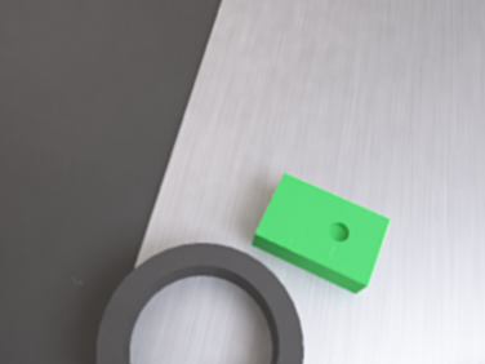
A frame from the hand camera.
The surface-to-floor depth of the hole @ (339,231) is 0.6 centimetres.
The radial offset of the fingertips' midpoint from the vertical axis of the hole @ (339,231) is 10.7 centimetres.
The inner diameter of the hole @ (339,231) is 1.2 centimetres.
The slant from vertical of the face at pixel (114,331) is 90°.
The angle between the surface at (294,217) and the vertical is 90°.
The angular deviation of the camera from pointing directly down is 26°.
